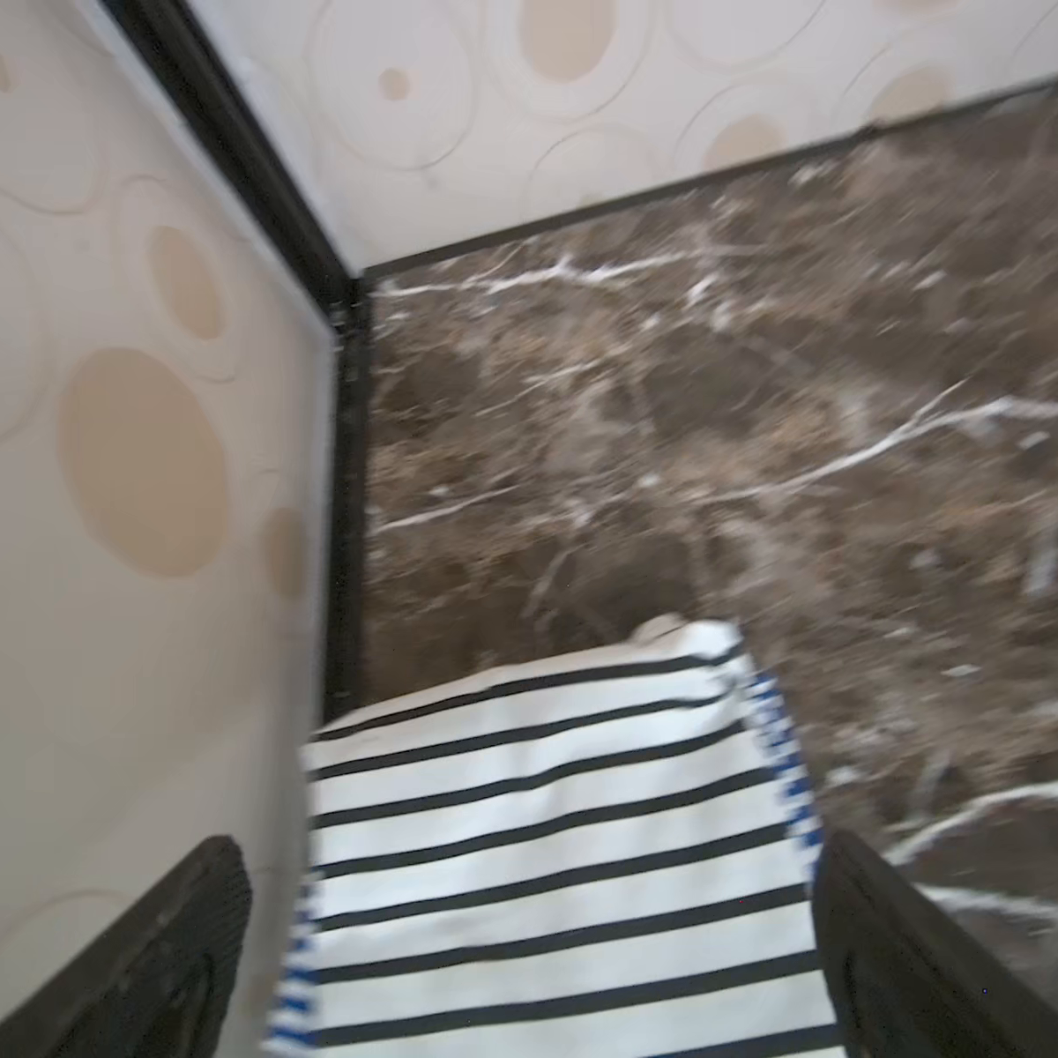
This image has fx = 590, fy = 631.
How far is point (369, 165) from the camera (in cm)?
41.3
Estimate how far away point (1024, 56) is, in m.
0.394
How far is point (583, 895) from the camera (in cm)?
22.3
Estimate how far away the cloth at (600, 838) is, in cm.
23.1
